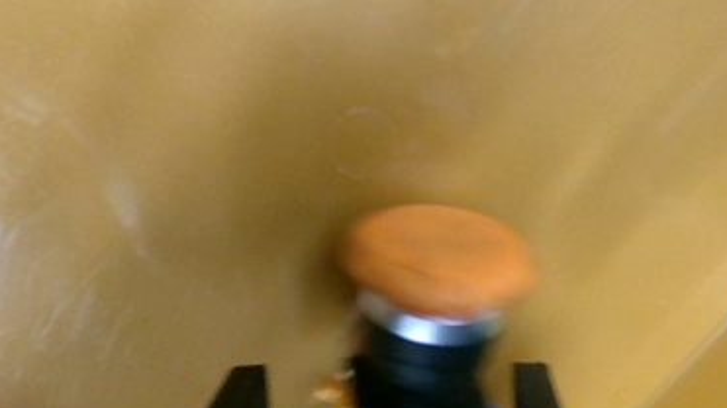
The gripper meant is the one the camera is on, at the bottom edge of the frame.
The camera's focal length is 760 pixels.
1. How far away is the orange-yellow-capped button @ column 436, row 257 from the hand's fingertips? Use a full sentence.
The separation between the fingertips and the orange-yellow-capped button @ column 436, row 257 measures 3.6 cm.
